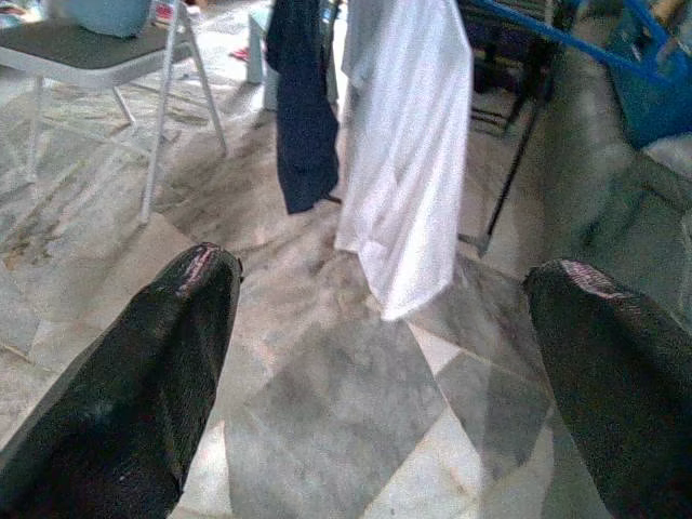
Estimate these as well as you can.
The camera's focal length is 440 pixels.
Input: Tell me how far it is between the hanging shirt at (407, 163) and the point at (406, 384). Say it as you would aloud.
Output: four hundred sixty-eight millimetres
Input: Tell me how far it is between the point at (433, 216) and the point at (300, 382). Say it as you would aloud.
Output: four hundred forty-eight millimetres
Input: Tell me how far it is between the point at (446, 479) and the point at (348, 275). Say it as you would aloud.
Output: five hundred thirteen millimetres
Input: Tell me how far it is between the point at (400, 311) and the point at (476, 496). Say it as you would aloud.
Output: three hundred fifty-five millimetres
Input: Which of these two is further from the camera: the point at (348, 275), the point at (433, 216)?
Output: the point at (348, 275)
